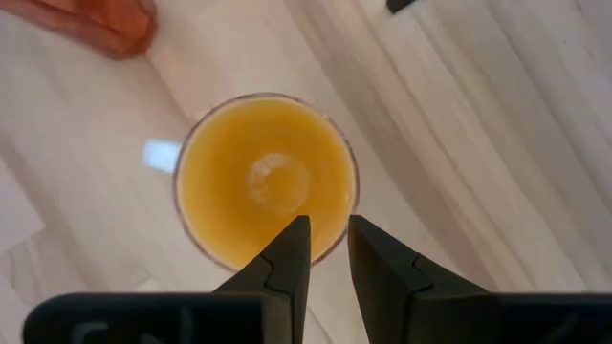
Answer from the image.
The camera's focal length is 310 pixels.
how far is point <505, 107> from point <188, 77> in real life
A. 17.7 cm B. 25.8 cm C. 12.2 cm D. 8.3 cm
B
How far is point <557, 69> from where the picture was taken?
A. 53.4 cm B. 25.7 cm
B
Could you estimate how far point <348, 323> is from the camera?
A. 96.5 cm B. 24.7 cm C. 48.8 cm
B
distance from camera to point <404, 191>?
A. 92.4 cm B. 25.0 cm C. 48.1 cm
B
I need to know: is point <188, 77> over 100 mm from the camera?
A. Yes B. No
A
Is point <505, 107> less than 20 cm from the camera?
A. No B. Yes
A
